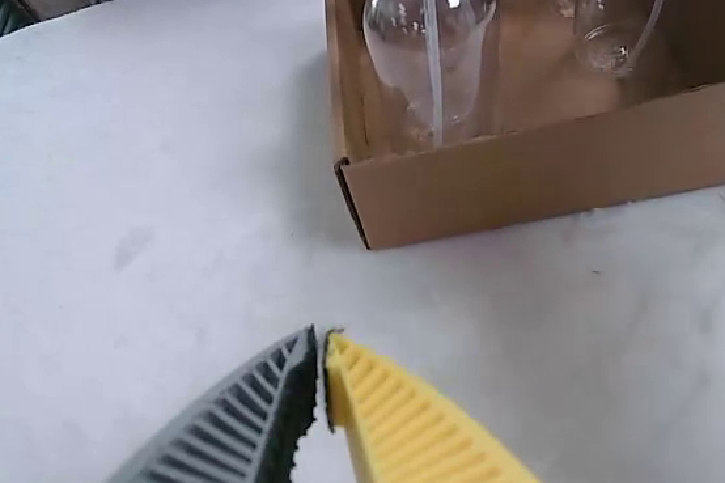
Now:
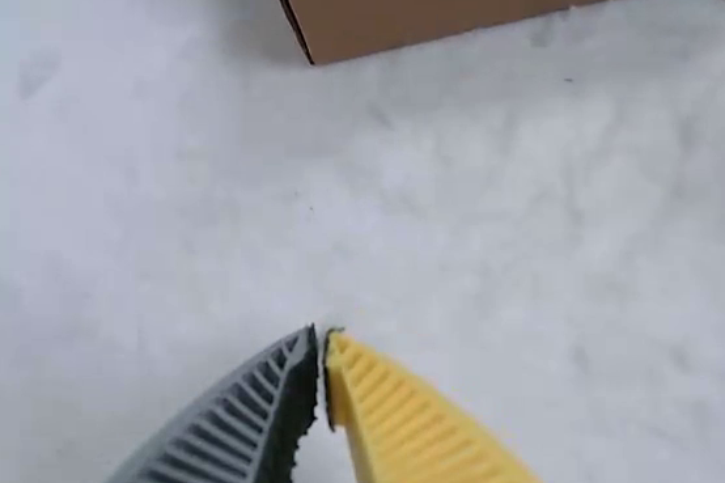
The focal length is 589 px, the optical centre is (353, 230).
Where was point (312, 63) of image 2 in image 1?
[368, 248]
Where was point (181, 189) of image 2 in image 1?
[247, 355]
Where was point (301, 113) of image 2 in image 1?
[357, 290]
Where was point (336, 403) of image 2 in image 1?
on the gripper
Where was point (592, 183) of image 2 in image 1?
[623, 367]
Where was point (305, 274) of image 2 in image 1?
hidden
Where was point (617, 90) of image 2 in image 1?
[640, 282]
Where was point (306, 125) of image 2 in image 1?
[361, 301]
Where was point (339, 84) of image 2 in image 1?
[391, 266]
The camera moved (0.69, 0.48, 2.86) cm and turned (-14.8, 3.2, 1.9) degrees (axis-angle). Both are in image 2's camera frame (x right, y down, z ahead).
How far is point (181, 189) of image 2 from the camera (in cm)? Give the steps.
In image 1: (247, 355)
Lens distortion: small
Without the rotation = (247, 355) rotated by (14.8, -3.2, -1.9) degrees = (217, 205)
Disparity in x = 217 − 181 = 36 px
Pixels from centre = 217 − 353 = -136 px
Depth = (focal length × move right − pixels from centre × move ahead) ÷ disparity = (589 × 0.69 − (-136) × 2.86) ÷ 36 = (406.41 − (-388.96)) ÷ 36 = 795.37 ÷ 36 = 22.1 cm
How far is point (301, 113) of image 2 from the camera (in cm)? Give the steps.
In image 1: (357, 290)
Lens distortion: small
Without the rotation = (357, 290) rotated by (14.8, -3.2, -1.9) degrees = (323, 137)
Disparity in y = 137 − 113 = 24 px
Pixels from centre = 137 − 230 = -93 px
Depth = (focal length × move down − pixels from centre × move ahead) ÷ disparity = (589 × 0.48 − (-93) × 2.86) ÷ 24 = (282.72 − (-265.98)) ÷ 24 = 548.7 ÷ 24 = 22.9 cm
